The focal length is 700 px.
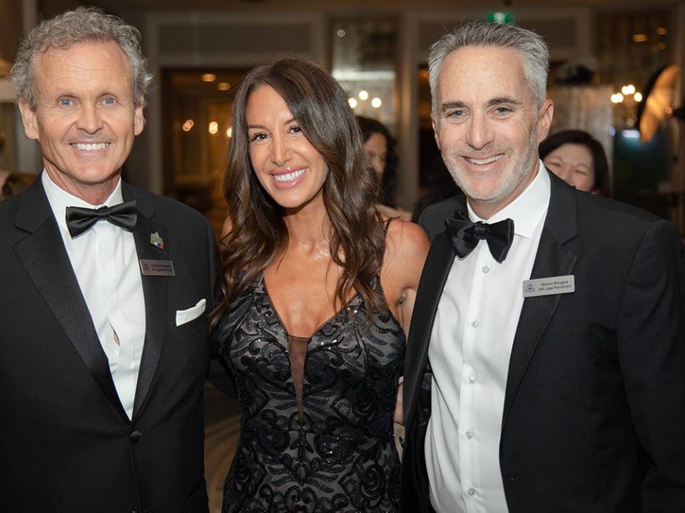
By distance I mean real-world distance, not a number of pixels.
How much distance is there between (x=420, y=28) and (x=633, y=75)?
2.96 metres

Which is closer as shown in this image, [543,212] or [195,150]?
[543,212]

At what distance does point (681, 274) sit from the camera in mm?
1602

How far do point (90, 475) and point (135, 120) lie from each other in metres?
0.95

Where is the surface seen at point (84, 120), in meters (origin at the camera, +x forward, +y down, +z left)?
(1.77, -0.35, 0.66)

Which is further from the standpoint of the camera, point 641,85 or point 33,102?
point 641,85

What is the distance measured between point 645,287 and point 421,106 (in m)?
8.37

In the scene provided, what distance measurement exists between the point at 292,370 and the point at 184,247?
1.64 feet

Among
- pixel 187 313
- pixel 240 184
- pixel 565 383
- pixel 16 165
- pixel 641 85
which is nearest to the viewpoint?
pixel 565 383

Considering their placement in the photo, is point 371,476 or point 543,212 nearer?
point 543,212

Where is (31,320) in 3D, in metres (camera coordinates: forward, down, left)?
(1.70, 0.16, 0.76)

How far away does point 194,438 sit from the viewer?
2018 millimetres

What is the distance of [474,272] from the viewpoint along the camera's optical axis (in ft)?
6.08

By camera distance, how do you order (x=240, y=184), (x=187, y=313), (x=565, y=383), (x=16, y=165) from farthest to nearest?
(x=16, y=165)
(x=240, y=184)
(x=187, y=313)
(x=565, y=383)

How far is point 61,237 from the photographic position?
1.79 meters

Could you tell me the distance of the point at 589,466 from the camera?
5.36 ft

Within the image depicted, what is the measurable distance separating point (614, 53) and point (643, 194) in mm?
1967

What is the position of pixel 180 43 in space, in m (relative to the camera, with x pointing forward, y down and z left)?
(9.62, -2.94, 2.24)

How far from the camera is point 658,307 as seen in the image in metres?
1.54

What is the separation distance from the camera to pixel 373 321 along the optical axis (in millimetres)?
2166

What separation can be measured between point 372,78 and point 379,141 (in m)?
5.96

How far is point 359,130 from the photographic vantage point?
231 centimetres

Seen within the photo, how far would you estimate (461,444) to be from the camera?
5.83 ft
